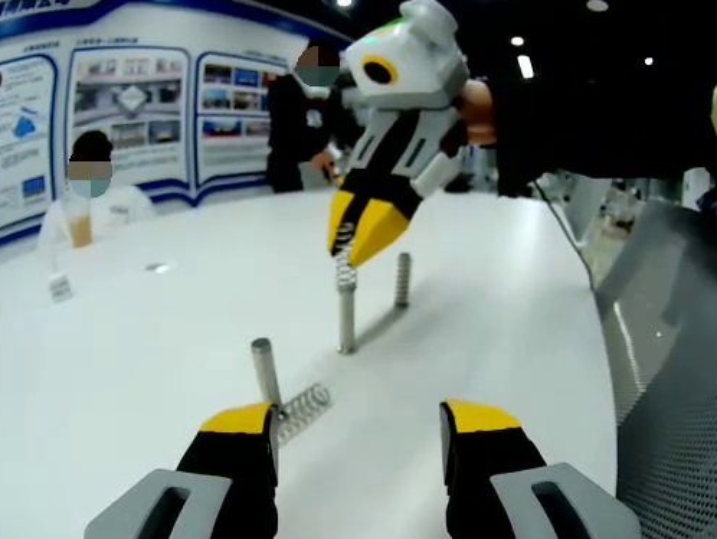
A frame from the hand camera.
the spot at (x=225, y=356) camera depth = 9.1 in
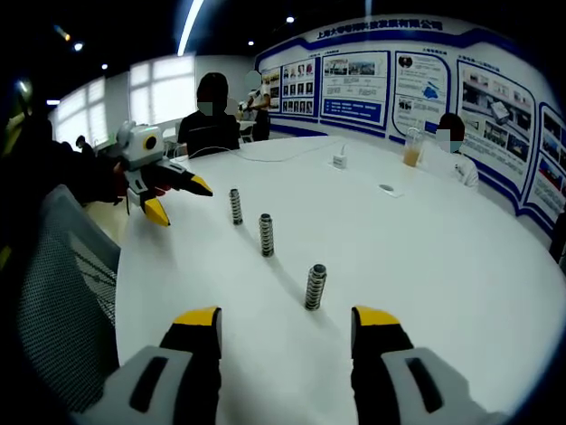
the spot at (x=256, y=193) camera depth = 15.8 in
